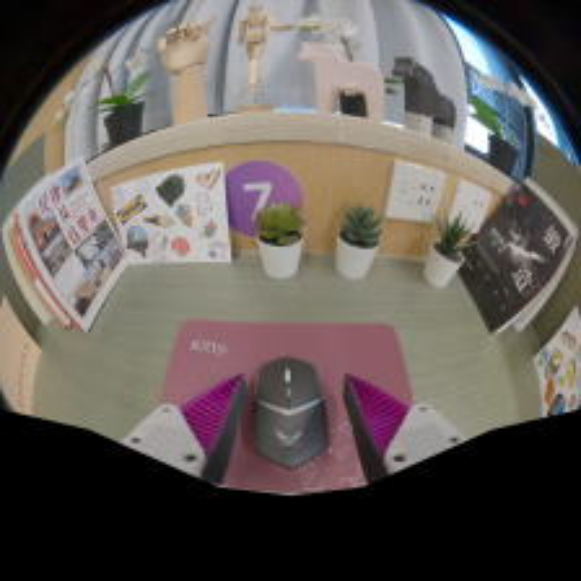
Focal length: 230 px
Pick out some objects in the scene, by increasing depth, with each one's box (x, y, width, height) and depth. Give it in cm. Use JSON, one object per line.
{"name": "black computer mouse", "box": [252, 358, 77, 111], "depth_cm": 15.0}
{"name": "pink mouse pad", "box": [158, 322, 254, 171], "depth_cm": 23.0}
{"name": "white wall socket", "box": [384, 161, 62, 62], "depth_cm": 26.3}
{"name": "small potted succulent", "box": [423, 213, 52, 75], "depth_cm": 27.0}
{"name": "small potted succulent", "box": [257, 202, 46, 78], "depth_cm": 27.2}
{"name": "small potted succulent", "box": [335, 205, 46, 75], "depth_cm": 27.5}
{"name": "purple round sign", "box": [226, 161, 77, 75], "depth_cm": 28.0}
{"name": "magazine", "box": [112, 163, 119, 102], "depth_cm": 29.3}

